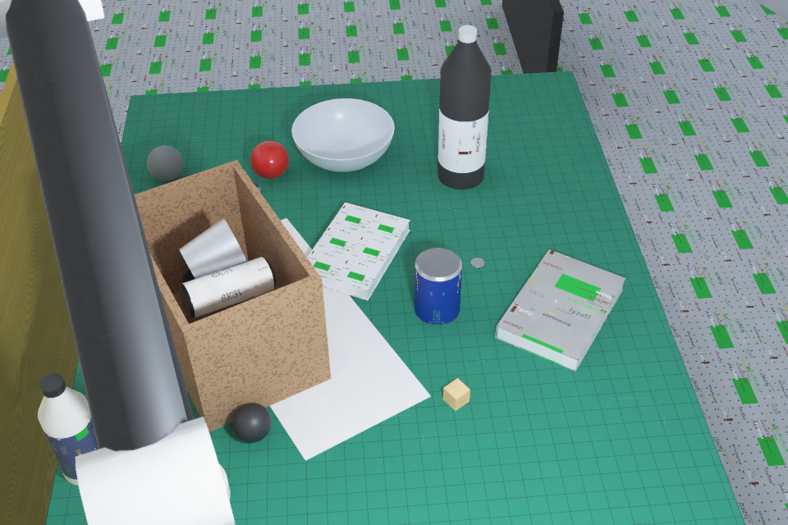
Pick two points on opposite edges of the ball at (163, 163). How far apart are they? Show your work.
Real size: about 6.5 cm
Opposite edges: (147, 163), (183, 163)
Size in the image = 183 - 147 = 36 px
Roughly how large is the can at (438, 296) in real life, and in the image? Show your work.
Real size: about 12.5 cm
Opposite edges: (438, 248), (438, 325)
Size in the image = 325 - 248 = 77 px
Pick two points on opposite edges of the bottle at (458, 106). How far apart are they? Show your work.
Real size: about 8.6 cm
Opposite edges: (439, 106), (488, 108)
Size in the image = sqrt((488 - 439)^2 + (108 - 106)^2) = 49 px
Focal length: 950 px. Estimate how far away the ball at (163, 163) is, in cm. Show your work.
Distance = focal length * real size / size in the image = 950 * 6.5 / 36 = 171.5 cm
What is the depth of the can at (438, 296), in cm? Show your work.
Distance = focal length * real size / size in the image = 950 * 12.5 / 77 = 154.2 cm
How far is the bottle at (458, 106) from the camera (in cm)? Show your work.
Distance = focal length * real size / size in the image = 950 * 8.6 / 49 = 166.7 cm
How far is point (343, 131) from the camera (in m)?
1.89
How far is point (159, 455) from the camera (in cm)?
62.7
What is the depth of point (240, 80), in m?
3.64
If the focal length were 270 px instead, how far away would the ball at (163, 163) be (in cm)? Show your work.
Distance = focal length * real size / size in the image = 270 * 6.5 / 36 = 48.8 cm
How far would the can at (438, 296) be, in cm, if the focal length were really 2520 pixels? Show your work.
Distance = focal length * real size / size in the image = 2520 * 12.5 / 77 = 409.1 cm
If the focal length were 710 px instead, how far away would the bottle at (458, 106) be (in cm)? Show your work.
Distance = focal length * real size / size in the image = 710 * 8.6 / 49 = 124.6 cm
